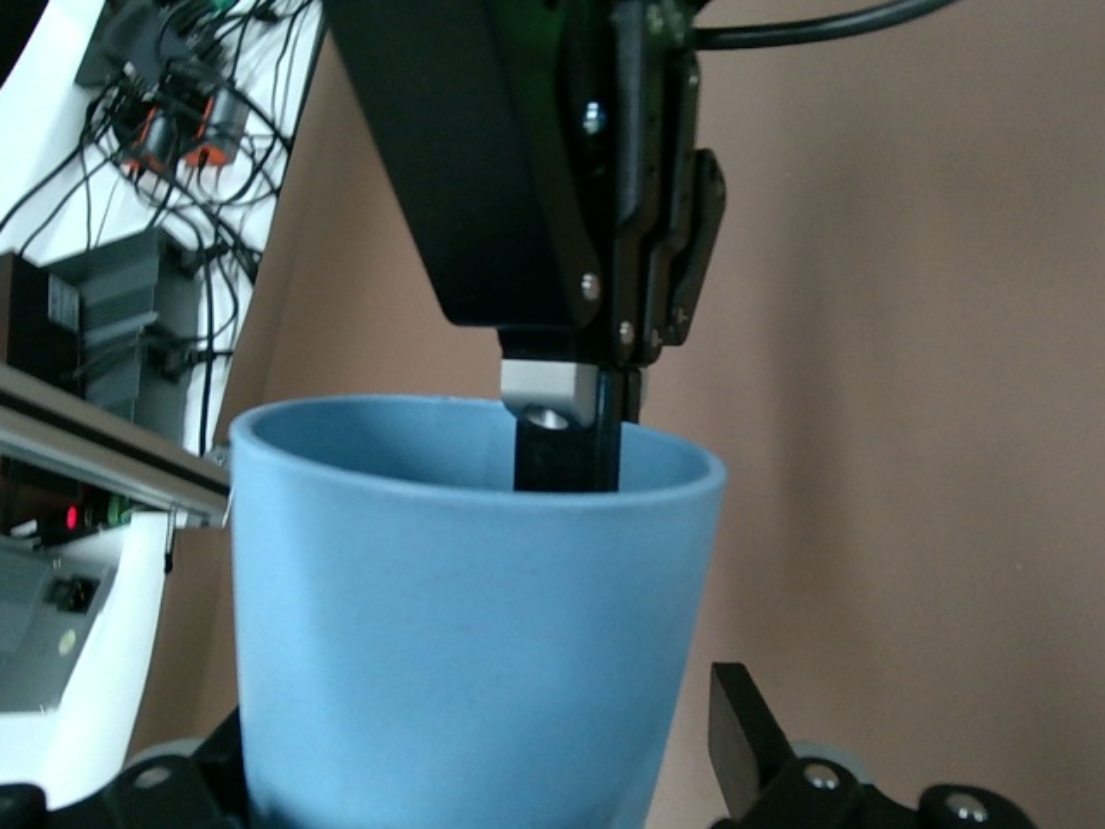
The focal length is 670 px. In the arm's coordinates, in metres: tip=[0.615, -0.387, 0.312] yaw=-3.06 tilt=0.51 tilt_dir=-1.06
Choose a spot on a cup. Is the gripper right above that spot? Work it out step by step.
Cup: at (468, 624)
Where the gripper would land: (516, 675)
Error right in the picture ≈ 0.015 m, after correcting for the viewing angle (in raw pixels, the point is left of the landing spot)
Error up in the picture ≈ 0.007 m
Picture right, in the arm's axes = (cos(yaw), sin(yaw)) = (cos(-3.06), sin(-3.06)) = (-0.997, -0.082)
Picture up, in the arm's axes = (-sin(yaw), cos(yaw)) = (0.082, -0.997)
Move = error right · picture right + error up · picture up = 0.015 · (-0.997, -0.082) + 0.007 · (0.082, -0.997) = (-0.014, -0.008) m
New position = tip + move = (0.615, -0.387) + (-0.014, -0.008) = (0.601, -0.395) m
Length of the move = √((-0.014)² + (-0.008)²) = 0.016 m
Lined up (within 0.02 m)? 0.016 < 0.02, so yes
